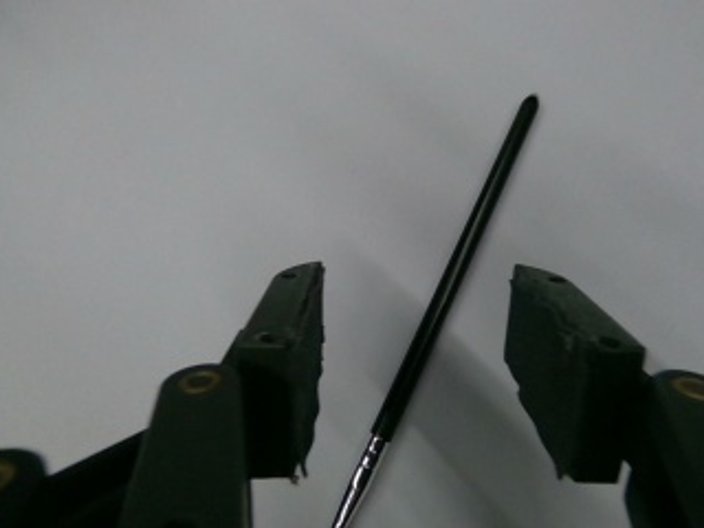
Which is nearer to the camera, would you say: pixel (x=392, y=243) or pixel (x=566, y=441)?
pixel (x=566, y=441)
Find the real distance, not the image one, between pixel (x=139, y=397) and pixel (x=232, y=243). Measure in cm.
5.3
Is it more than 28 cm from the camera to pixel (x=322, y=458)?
no
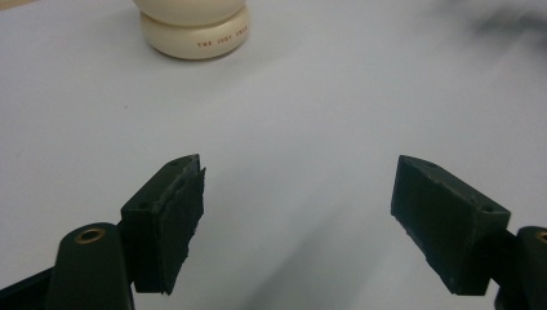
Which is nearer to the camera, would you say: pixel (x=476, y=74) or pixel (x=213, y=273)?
pixel (x=213, y=273)
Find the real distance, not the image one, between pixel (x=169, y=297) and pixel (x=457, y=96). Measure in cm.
27.9
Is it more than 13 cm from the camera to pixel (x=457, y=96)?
yes
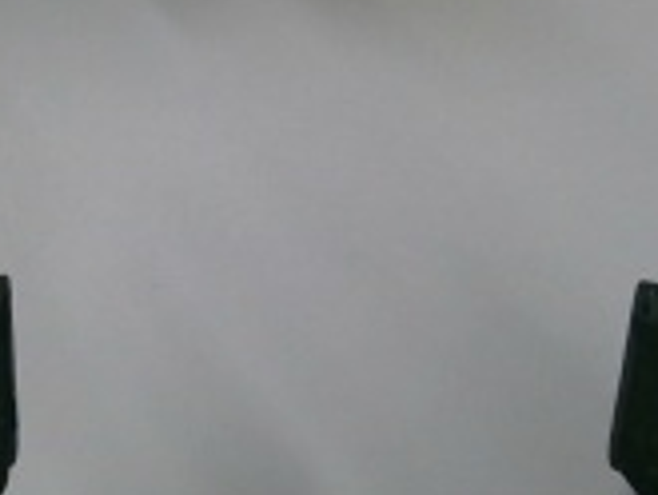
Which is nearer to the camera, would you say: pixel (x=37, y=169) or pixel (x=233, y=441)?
pixel (x=233, y=441)
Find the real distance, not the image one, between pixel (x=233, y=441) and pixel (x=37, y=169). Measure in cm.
10.2
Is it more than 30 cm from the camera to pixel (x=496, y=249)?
no
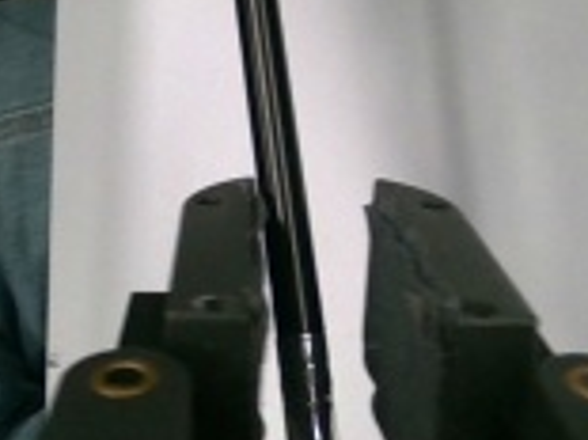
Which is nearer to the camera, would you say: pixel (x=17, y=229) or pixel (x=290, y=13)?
pixel (x=290, y=13)
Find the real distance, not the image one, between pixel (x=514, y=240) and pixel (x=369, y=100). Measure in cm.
5.4
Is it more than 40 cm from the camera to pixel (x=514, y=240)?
no
